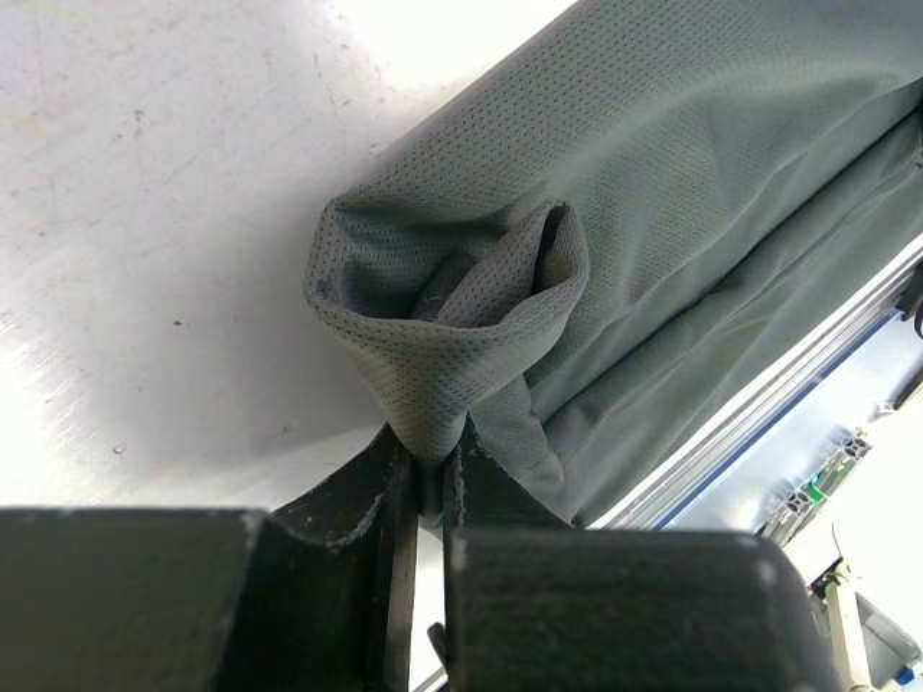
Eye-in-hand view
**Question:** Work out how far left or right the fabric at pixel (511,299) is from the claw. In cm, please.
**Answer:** right by 1.7 cm

